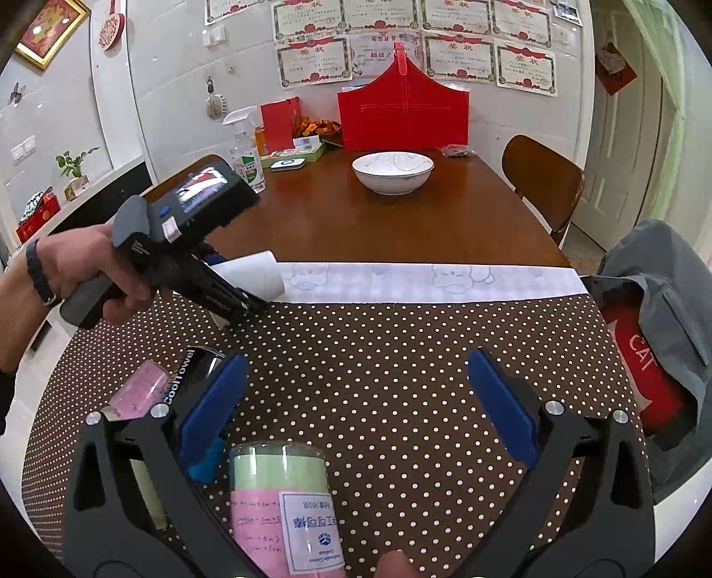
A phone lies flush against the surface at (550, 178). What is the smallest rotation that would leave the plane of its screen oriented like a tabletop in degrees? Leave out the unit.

72

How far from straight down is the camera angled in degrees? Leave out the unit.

47

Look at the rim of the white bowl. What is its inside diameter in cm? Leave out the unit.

15.1

